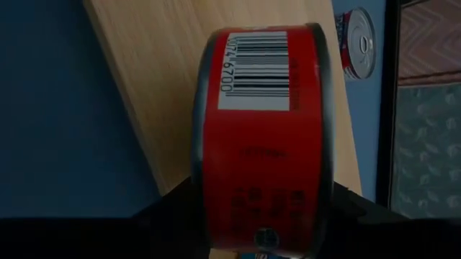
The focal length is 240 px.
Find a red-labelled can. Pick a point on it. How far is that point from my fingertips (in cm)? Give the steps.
Where the fingertips would meet: at (255, 170), depth ~ 10.9 cm
Red-labelled can: at (263, 137), depth ~ 6.4 cm
Ahead = object depth - fingertip depth = 6.4 - 10.9 = -4.5 cm
Right of the fingertips ~ -0.2 cm
Down from the fingertips ~ -1.7 cm
Total distance = sqrt(ahead**2 + right**2 + down**2) = sqrt((-4.5)**2 + (-0.2)**2 + (-1.7)**2) = 4.8 cm
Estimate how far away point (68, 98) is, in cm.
12.0
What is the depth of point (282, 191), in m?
0.064
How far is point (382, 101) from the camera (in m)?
0.410
